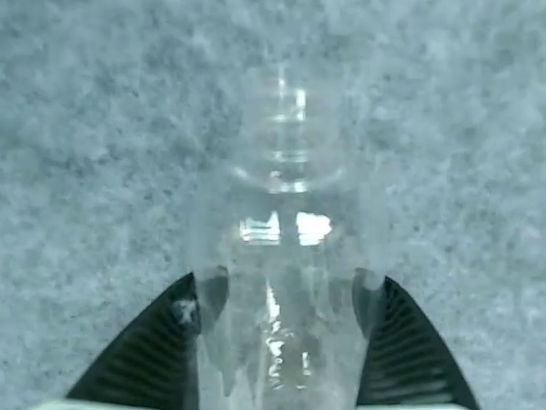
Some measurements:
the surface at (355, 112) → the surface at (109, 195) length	69 millimeters
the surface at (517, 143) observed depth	101 millimeters
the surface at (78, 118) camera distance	110 millimeters
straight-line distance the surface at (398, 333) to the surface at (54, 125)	97 millimeters
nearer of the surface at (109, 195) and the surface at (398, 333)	The surface at (398, 333)
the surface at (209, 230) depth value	116 millimeters
